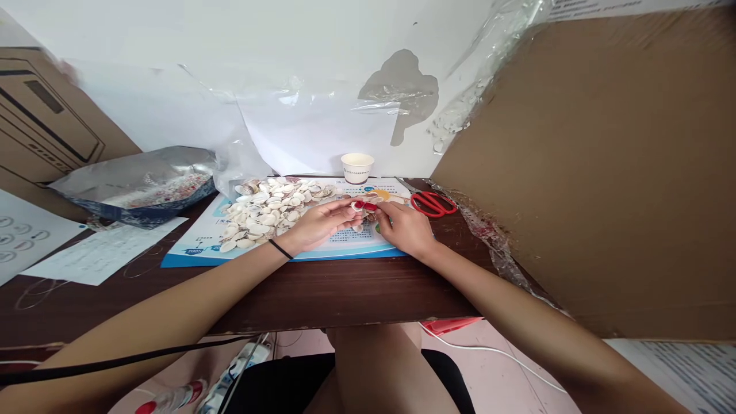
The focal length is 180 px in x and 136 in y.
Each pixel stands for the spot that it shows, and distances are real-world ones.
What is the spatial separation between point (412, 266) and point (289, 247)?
0.189 metres

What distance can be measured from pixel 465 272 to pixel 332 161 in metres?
0.396

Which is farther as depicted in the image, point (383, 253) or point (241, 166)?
point (241, 166)

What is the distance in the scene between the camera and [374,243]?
31.5 cm

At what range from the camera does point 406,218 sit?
10.28 inches

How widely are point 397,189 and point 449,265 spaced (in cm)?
26.2

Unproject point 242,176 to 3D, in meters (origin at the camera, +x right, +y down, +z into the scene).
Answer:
(-0.231, -0.079, 0.342)

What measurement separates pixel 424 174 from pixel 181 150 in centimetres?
57.0

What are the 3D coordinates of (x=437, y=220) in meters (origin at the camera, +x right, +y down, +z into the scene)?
(0.149, 0.034, 0.380)

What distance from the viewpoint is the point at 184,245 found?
28.7 centimetres

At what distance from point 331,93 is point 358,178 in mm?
211

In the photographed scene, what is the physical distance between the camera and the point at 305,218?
0.896ft

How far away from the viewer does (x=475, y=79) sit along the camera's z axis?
30.8 cm

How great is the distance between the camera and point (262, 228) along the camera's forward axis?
31.0 centimetres

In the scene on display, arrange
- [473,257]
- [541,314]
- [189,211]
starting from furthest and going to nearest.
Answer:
1. [189,211]
2. [473,257]
3. [541,314]

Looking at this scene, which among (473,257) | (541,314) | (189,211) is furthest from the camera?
(189,211)

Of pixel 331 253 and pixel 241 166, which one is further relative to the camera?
pixel 241 166

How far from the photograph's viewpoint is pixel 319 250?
0.967 ft

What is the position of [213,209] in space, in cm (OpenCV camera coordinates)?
(-29.2, 0.4, 35.1)

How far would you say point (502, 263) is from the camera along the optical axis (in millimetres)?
304

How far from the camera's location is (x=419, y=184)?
18.67 inches

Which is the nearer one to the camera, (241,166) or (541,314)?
(541,314)

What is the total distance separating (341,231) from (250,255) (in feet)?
0.468
